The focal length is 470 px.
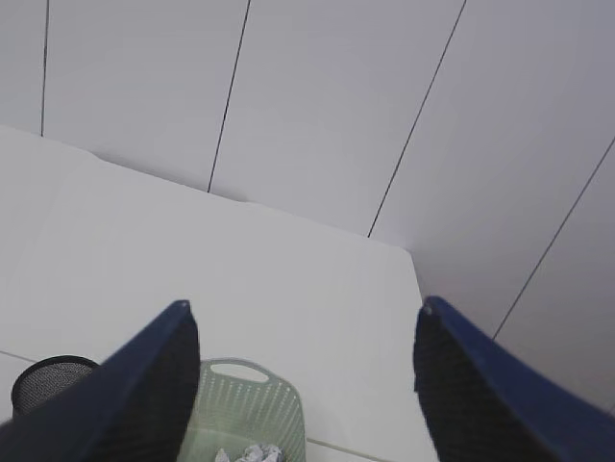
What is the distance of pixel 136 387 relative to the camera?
0.080 metres

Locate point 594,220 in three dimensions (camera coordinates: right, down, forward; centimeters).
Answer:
(62.6, 2.0, 104.4)

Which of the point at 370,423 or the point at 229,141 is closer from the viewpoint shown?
the point at 370,423

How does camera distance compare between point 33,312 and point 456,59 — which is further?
point 456,59

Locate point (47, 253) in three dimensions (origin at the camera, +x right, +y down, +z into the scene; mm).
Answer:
(-420, 67, 763)

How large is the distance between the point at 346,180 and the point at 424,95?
0.245 m

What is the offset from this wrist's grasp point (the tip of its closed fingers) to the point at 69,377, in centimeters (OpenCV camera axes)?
(-23.9, 14.1, 35.5)

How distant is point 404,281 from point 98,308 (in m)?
0.593

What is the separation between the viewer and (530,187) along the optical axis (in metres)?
1.021

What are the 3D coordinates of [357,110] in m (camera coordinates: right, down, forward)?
(0.102, -0.212, 0.984)

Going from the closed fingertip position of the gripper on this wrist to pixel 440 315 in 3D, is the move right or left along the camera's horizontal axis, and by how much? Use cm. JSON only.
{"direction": "right", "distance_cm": 3.0}

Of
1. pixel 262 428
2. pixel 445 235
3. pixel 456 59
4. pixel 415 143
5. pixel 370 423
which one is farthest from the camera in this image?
pixel 445 235

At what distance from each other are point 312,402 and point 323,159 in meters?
0.545

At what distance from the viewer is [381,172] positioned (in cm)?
104.4

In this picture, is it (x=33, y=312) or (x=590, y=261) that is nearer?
(x=33, y=312)

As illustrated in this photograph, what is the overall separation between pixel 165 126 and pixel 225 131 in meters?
0.134

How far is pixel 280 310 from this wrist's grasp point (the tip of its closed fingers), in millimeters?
696

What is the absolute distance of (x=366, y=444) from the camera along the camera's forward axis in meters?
0.616

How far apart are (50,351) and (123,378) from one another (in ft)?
2.034

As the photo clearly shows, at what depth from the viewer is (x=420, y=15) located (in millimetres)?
890

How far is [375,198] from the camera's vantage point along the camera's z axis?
107.6 centimetres

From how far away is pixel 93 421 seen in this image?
0.225 ft

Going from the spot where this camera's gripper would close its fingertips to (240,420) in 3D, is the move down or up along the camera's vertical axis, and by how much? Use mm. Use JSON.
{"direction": "down", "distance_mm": 223}

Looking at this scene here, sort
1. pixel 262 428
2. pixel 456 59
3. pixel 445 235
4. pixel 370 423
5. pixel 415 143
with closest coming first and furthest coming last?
pixel 262 428, pixel 370 423, pixel 456 59, pixel 415 143, pixel 445 235

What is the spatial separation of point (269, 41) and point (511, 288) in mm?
796

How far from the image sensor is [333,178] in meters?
1.062

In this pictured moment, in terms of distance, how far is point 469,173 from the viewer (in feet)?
3.356
